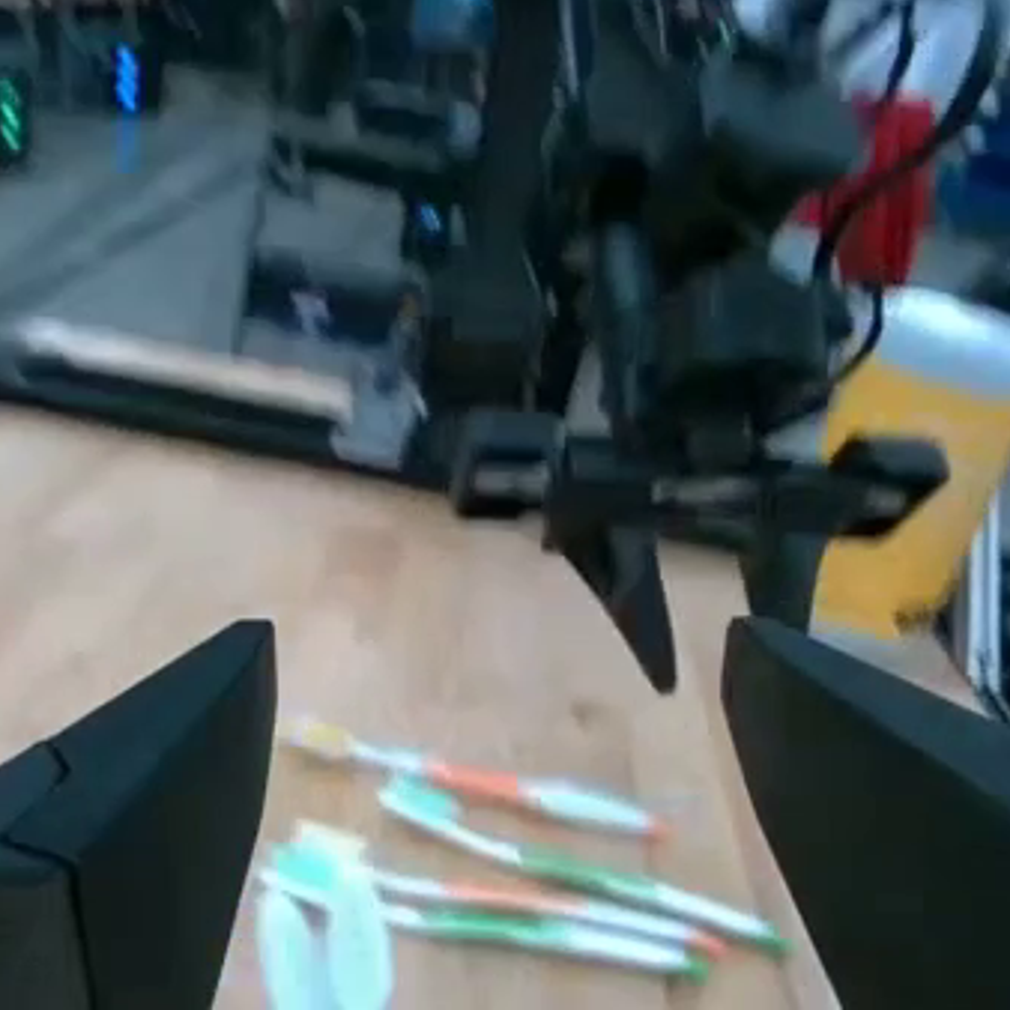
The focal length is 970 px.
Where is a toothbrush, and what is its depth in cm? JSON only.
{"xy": [413, 802], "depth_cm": 43.8}
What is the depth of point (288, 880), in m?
0.39
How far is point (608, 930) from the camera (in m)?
0.40
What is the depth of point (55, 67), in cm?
517.1
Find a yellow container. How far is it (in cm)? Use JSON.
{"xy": [951, 380], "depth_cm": 54.0}
